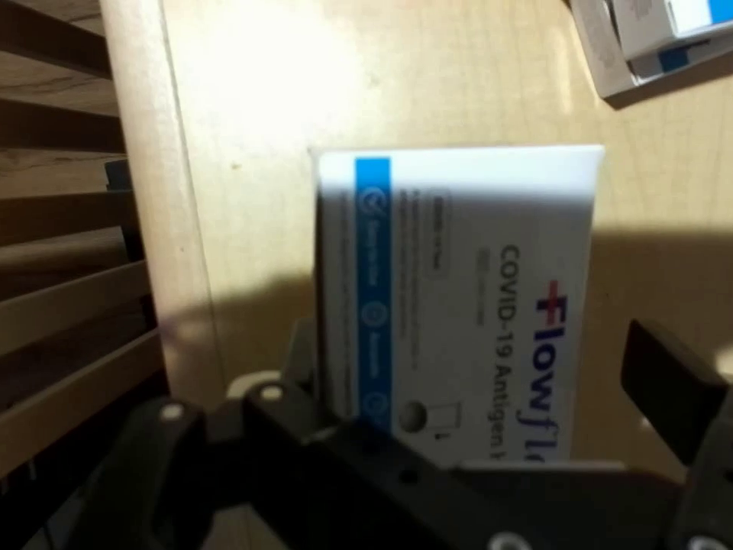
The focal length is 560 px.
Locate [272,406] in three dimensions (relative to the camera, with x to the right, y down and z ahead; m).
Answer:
(-0.018, 0.026, 0.111)

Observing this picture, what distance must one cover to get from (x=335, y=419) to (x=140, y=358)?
268 mm

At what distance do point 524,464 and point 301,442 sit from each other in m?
0.039

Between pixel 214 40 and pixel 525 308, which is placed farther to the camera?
pixel 214 40

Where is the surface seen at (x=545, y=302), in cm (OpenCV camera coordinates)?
(3.7, 0.6, 11.7)

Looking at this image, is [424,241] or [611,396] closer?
[424,241]

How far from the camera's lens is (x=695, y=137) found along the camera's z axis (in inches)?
7.76

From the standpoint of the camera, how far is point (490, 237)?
111 mm

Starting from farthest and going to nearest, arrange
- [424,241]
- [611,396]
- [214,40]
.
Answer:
[611,396], [214,40], [424,241]

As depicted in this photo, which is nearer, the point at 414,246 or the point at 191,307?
the point at 414,246

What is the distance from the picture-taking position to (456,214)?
108 millimetres

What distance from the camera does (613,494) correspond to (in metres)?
0.090

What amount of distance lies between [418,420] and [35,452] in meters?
0.208

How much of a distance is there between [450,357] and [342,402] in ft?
0.082

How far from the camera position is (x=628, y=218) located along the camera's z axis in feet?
0.661

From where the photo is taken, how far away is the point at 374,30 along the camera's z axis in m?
0.191

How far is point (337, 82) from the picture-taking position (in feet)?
0.635

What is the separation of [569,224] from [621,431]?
0.453 feet

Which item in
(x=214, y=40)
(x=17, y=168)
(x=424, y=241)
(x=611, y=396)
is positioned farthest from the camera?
(x=17, y=168)

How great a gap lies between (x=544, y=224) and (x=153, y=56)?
150 millimetres

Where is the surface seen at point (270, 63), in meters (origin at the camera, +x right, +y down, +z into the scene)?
(-0.033, -0.072, 0.192)

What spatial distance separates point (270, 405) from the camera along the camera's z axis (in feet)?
0.365

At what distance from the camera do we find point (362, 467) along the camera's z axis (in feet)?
0.283
